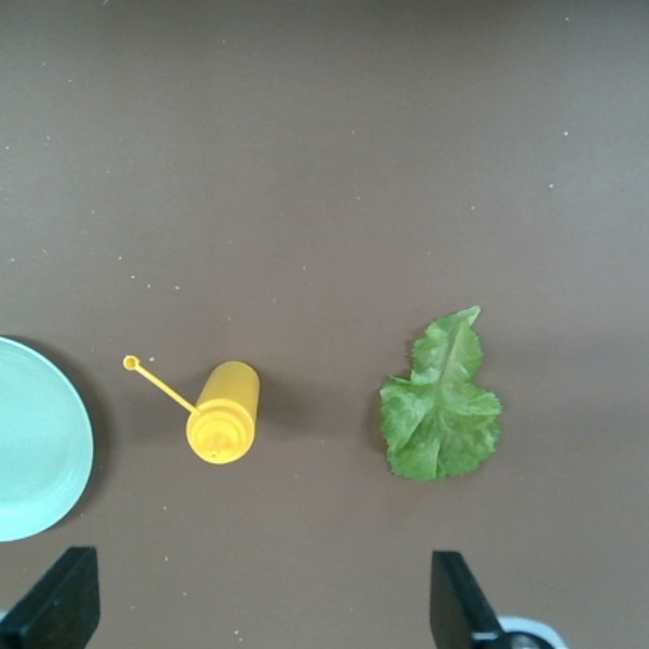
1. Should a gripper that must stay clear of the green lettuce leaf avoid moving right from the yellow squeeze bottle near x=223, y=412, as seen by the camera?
yes
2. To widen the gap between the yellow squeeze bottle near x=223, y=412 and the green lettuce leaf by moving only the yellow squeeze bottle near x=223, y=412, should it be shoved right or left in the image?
left
